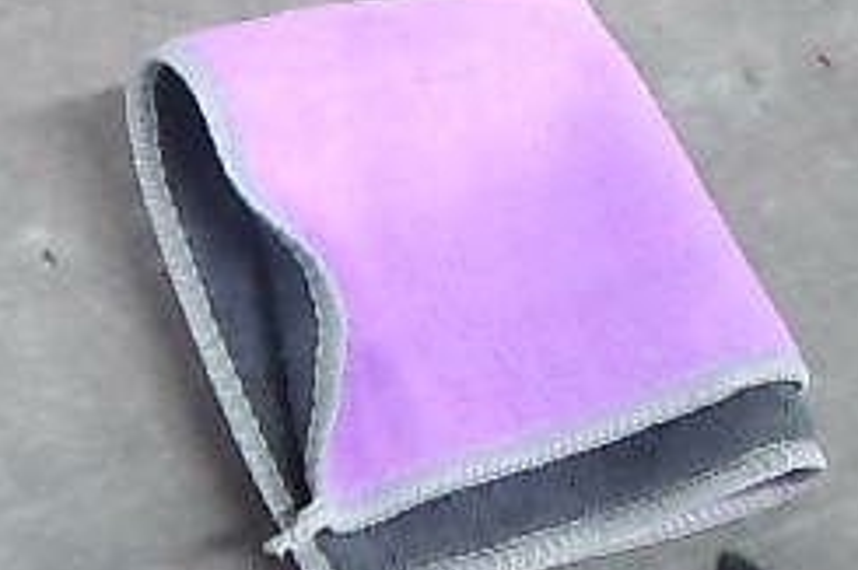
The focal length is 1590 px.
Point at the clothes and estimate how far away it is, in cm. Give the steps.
Pixel: (481, 288)
Opposite edges: (385, 2), (563, 565)
Apparent size = √((563 − 385)² + (565 − 2)²) = 590 px
Physical size ≈ 13.6 cm
Depth = focal length × physical size ÷ apparent size = 1590 × 13.6 ÷ 590 = 36.7 cm
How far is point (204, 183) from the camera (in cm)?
34.4
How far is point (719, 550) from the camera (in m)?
0.344
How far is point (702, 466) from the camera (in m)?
0.338
